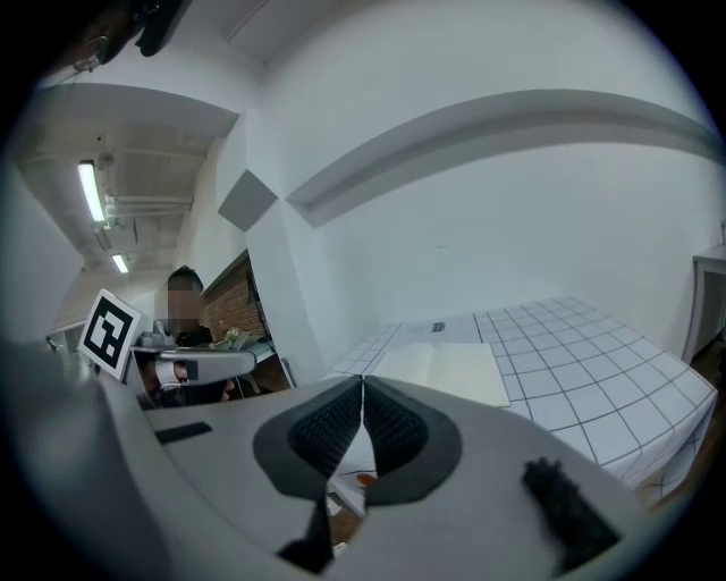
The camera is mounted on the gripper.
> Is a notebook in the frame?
yes
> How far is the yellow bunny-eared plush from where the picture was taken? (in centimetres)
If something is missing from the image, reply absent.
absent
